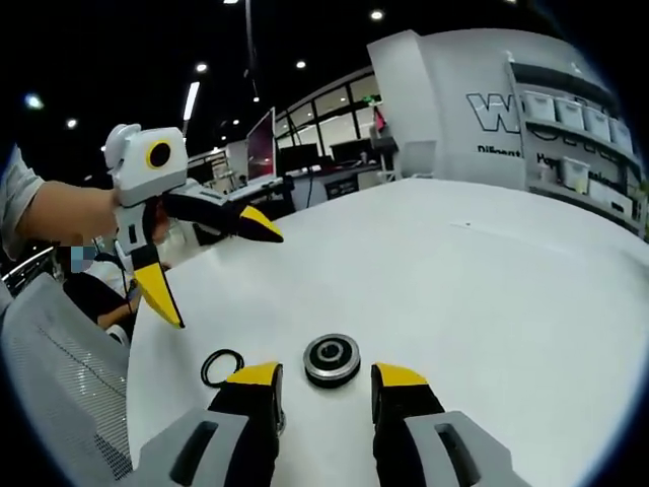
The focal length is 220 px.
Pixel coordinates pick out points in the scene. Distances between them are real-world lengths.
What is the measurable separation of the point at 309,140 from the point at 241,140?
65.95 inches

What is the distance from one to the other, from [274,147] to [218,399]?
64.8 centimetres

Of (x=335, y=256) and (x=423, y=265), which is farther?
(x=335, y=256)

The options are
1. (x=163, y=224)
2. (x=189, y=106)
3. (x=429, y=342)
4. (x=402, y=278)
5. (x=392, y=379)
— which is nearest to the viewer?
(x=392, y=379)

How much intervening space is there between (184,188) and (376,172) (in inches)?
94.41

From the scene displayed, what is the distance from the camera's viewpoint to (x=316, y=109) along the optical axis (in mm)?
3553

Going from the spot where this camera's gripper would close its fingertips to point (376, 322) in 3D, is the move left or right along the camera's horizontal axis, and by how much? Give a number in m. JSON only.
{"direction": "right", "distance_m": 0.043}

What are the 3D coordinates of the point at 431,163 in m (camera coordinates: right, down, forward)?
(0.996, -0.902, 1.724)

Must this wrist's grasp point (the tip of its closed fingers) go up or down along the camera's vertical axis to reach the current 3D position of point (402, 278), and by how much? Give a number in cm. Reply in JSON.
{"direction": "up", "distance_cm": 3.8}

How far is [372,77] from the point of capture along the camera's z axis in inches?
97.18

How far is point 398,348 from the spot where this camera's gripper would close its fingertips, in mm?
64

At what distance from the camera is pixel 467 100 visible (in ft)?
4.609

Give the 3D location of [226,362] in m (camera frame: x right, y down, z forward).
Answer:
(-0.093, 0.097, 0.169)

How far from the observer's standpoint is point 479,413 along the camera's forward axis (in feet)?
0.279

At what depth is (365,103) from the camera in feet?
9.382

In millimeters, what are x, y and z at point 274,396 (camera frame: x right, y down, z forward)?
(-23, 60, 78)

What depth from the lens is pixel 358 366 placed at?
0.141 metres

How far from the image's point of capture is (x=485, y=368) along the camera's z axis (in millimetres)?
113

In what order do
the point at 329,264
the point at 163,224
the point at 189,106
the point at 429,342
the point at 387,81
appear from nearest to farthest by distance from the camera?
the point at 429,342, the point at 163,224, the point at 329,264, the point at 387,81, the point at 189,106

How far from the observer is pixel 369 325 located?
18.9cm

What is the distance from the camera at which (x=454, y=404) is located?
99 millimetres

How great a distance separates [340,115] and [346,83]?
652 millimetres

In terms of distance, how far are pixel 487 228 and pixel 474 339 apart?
0.951 feet

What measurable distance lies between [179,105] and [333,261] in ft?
12.372

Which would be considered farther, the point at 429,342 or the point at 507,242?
the point at 507,242

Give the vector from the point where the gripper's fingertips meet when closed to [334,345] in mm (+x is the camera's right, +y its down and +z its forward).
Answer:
(2, 2, 25)

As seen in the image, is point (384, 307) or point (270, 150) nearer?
point (384, 307)
